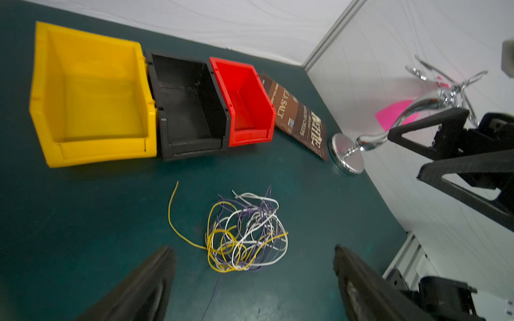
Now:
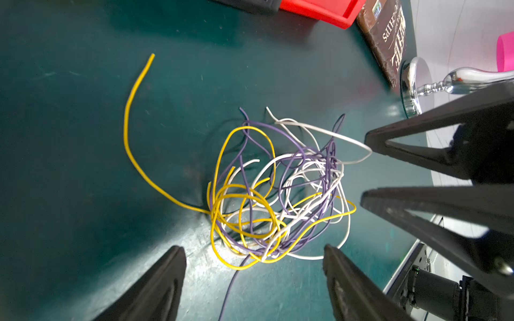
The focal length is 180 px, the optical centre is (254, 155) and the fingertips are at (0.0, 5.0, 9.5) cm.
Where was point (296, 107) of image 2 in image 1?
[250, 185]
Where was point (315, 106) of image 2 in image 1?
[262, 182]
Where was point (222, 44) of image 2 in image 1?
[207, 167]
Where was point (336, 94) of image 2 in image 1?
[276, 172]
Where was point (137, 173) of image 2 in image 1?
[174, 232]
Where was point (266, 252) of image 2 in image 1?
[236, 263]
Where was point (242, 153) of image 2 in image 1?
[220, 215]
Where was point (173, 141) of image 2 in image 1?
[188, 215]
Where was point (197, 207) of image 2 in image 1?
[201, 246]
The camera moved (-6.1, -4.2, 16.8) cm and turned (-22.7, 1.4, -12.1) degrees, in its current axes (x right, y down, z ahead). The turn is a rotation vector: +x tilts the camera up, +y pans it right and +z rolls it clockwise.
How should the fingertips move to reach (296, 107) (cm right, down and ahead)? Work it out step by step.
Match in image 1: (250, 185)
Lens distortion: small
Without the rotation = (250, 185) rotated by (22.7, -1.4, 12.1) degrees = (247, 111)
Disparity in x = 247 - 296 = -49 px
Pixels from centre = 247 - 254 = -7 px
Depth = (focal length * move right - pixels from centre * move ahead) / disparity = (180 * (-6.1) - (-7) * 16.8) / (-49) = (-1098 - (-117.6)) / (-49) = -980.4 / (-49) = 20.0 cm
Right of the camera ~ 4.7 cm
Down from the camera ~ -5.0 cm
From the fingertips = (right, down, depth) - fingertips = (4.7, -5.0, 20.0) - (0.0, 5.0, 9.5) = (4.7, -10.0, 10.5) cm
Between the fingers? no
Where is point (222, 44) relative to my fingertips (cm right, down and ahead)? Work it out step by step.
Match in image 1: (207, 167)
Lens distortion: small, but non-square pixels can throw off triangulation
Estimated depth ~ 15.5 cm
Right of the camera ~ -2.7 cm
Down from the camera ~ -8.9 cm
From the fingertips = (right, down, depth) - fingertips = (-2.7, -8.9, 15.5) - (0.0, 5.0, 9.5) = (-2.7, -13.9, 6.0) cm
Between the fingers? no
